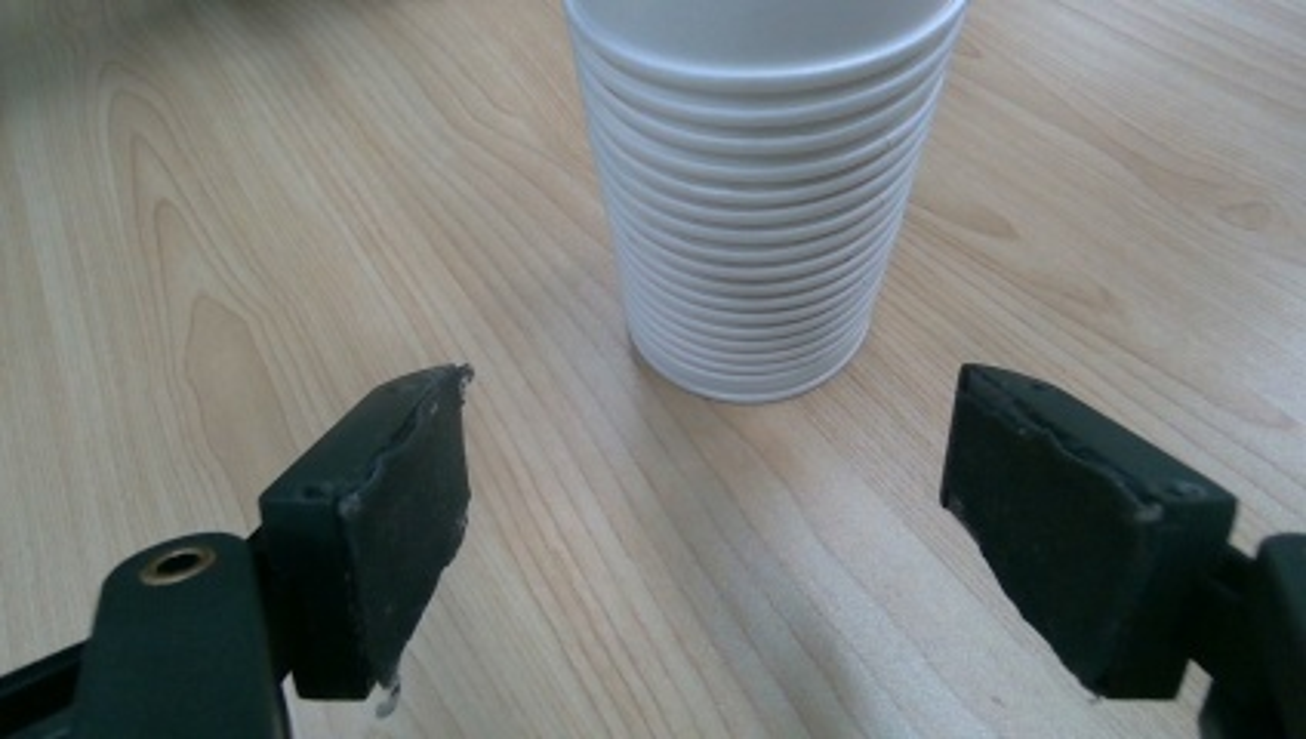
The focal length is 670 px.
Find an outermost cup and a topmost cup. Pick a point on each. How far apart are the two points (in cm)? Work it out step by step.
Outermost cup: at (765, 100), depth ≈ 10.5 cm
Topmost cup: at (728, 44), depth ≈ 9.9 cm
Difference in the image plane ≈ 0.9 cm
Depth difference = 10.5 − 9.9 = 0.6 cm
Total distance = √(difference in the image plane² + depth difference²) = √(0.9² + 0.6²) = 1.1 cm
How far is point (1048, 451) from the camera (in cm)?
7.4
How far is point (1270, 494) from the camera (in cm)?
15.9
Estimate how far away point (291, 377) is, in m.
0.20
